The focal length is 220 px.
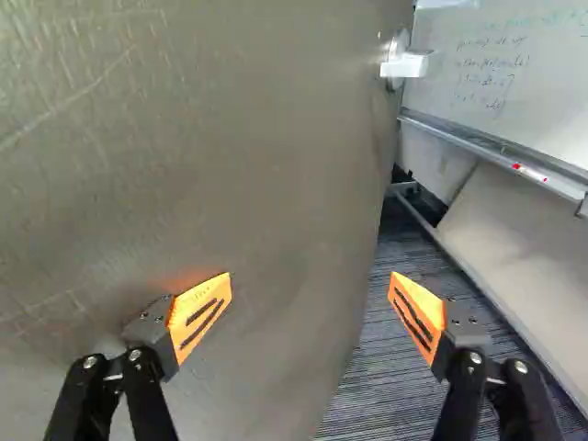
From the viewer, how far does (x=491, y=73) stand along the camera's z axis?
0.842 metres

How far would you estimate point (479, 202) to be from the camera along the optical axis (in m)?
1.153

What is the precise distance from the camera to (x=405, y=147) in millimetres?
2089

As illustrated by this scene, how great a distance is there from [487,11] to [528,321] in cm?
124.8

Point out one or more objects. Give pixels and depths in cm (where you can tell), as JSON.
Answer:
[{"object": "whiteboard", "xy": [505, 83], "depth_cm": 79.0}, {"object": "silver lever", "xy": [405, 64]}]

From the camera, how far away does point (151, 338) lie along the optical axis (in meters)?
0.109

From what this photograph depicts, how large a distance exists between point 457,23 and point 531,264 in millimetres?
1119

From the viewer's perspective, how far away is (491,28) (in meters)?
0.804

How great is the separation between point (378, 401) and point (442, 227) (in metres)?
1.076

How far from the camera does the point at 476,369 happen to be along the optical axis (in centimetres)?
9.7

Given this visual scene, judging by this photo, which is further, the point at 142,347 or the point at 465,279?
the point at 465,279

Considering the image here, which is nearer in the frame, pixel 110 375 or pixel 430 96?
pixel 110 375

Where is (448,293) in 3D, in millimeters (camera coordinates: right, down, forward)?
(758, 329, 1122)

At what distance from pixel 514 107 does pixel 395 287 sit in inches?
41.29

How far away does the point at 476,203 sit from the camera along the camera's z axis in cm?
116.9

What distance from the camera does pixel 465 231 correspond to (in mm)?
1233

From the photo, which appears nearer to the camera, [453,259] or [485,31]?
[485,31]

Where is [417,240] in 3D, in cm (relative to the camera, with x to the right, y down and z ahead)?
(76.8, 6.9, 145.0)
